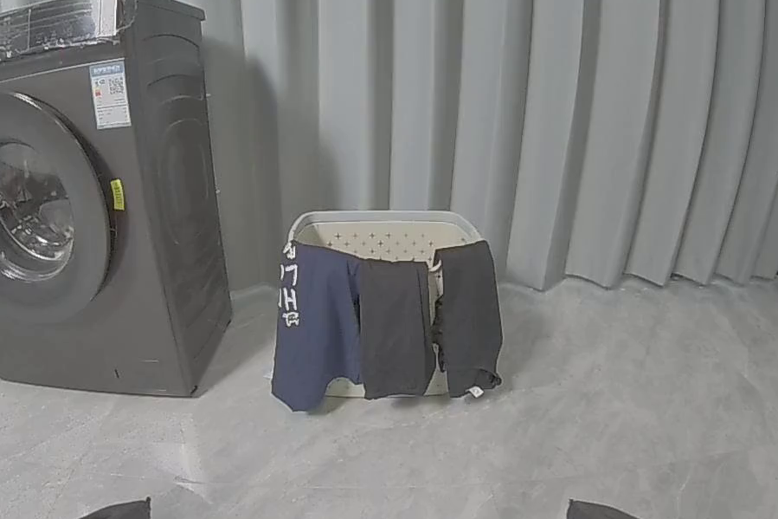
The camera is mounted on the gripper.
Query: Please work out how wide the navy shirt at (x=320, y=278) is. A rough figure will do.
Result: The estimated width of the navy shirt at (x=320, y=278) is 0.16 m.
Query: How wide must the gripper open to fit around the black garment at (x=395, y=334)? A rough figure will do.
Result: The real-world width of the black garment at (x=395, y=334) is close to 0.13 m.
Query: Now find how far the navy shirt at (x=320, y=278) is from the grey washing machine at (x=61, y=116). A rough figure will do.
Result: The distance of the grey washing machine at (x=61, y=116) from the navy shirt at (x=320, y=278) is about 0.56 m.
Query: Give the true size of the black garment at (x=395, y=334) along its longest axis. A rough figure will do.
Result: In the real world, the longest dimension of the black garment at (x=395, y=334) is about 0.25 m.
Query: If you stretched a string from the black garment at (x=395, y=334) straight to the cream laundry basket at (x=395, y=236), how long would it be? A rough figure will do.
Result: As the crow flies, the black garment at (x=395, y=334) to the cream laundry basket at (x=395, y=236) is 0.32 m.
